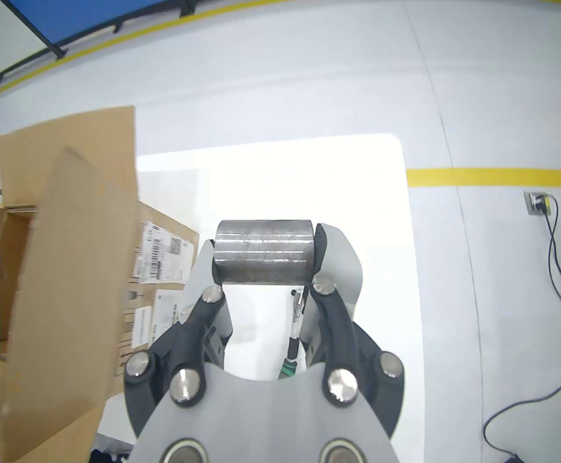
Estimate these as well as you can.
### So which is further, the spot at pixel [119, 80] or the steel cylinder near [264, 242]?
spot at pixel [119, 80]

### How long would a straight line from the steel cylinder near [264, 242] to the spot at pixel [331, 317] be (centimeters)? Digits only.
5.3

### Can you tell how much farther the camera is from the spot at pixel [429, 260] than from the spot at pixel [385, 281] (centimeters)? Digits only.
53.0

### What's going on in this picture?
A two-fingered gripper is holding a grey metal cylinder over a white table, with an open cardboard box to the left and a pale floor with yellow lines beyond.

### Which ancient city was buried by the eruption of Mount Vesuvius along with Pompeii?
Herculaneum was buried along with Pompeii in AD 79.

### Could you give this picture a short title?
Gripper Holding a Metal Cylinder

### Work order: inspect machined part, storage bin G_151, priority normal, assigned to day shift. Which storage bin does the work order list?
The work order lists storage bin G_151.

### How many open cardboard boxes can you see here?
There is one open cardboard box.

